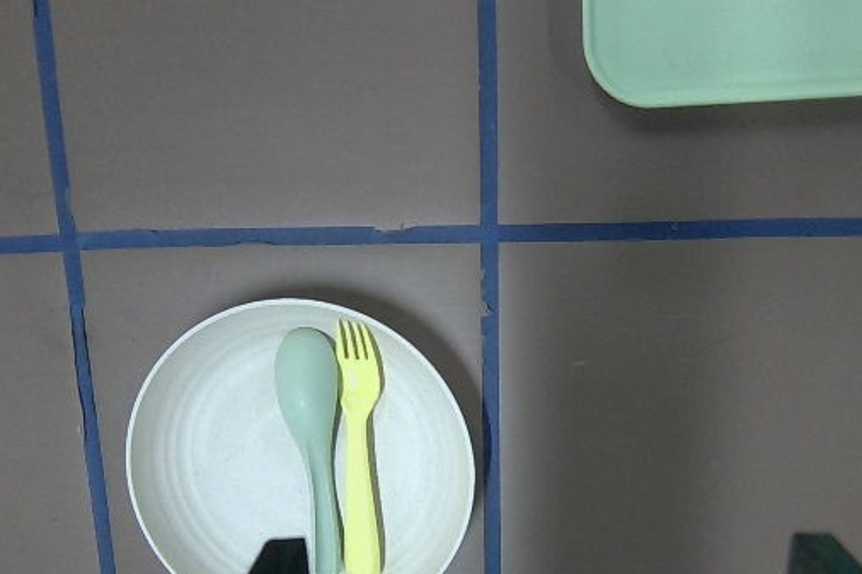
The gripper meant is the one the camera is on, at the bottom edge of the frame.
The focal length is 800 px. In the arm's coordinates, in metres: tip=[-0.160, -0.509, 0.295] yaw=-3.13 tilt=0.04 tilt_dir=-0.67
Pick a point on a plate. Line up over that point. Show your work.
Plate: pixel (212, 469)
Spot straight below the gripper: (536, 335)
Offset right in the picture ≈ -0.193 m
Offset up in the picture ≈ -0.079 m
Picture right, in the arm's axes = (cos(yaw), sin(yaw)) = (cos(-3.13), sin(-3.13)) = (-1.000, -0.012)
Picture up, in the arm's axes = (-sin(yaw), cos(yaw)) = (0.012, -1.000)
Move = offset right × picture right + offset up × picture up = -0.193 × (-1.000, -0.012) + (-0.079) × (0.012, -1.000) = (0.192, 0.081) m
Goal = tip + move = (-0.160, -0.509) + (0.192, 0.081) = (0.032, -0.428) m
Distance to move = √(0.192² + 0.081²) = 0.208 m
Lined up to begin with (within 0.02 m)? 0.208 ≥ 0.02, so no
